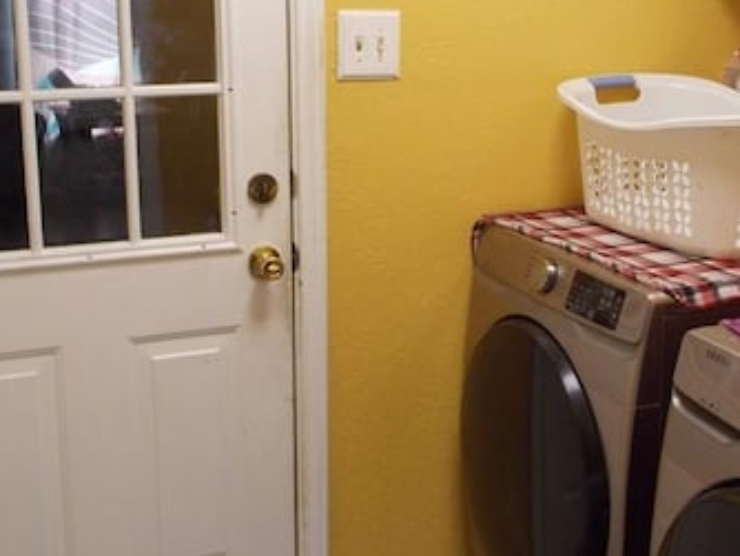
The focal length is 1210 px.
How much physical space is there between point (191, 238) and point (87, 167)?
0.75 ft

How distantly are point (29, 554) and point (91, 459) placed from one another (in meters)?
0.21

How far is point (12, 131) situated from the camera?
2.11 meters

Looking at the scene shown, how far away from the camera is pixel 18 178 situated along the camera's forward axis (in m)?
2.14

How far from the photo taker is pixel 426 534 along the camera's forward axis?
8.49 feet

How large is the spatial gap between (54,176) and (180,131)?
234mm

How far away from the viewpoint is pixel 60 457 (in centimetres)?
227

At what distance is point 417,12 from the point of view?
2291 mm

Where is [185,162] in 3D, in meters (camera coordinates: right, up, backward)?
(-0.34, 0.21, -2.24)

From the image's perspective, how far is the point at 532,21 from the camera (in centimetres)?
239

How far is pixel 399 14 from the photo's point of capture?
227 cm

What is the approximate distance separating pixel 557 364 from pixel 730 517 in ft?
1.76

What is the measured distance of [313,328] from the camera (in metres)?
2.37

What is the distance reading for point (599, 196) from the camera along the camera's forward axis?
2281 millimetres

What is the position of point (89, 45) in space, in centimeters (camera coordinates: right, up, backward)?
(-48, 40, -213)

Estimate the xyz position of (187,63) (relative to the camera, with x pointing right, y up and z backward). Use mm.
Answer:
(-327, 387, -2190)

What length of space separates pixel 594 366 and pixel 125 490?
0.93 meters

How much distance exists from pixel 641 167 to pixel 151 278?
3.00 feet
